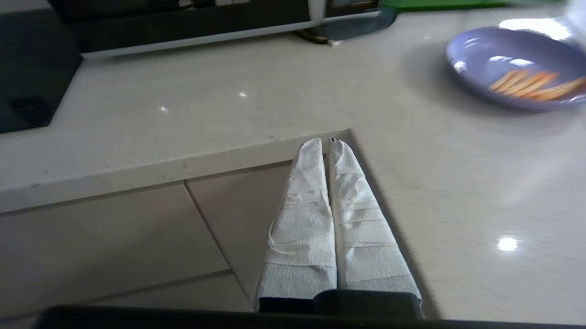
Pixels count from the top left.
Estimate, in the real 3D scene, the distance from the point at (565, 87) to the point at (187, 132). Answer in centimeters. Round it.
About 49 centimeters
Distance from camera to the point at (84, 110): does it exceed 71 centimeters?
No
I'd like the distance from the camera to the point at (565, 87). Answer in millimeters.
About 374 millimeters
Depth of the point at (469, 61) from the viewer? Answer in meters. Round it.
About 0.42 meters
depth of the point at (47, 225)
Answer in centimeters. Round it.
About 34 centimeters
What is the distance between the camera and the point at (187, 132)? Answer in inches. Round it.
About 15 inches
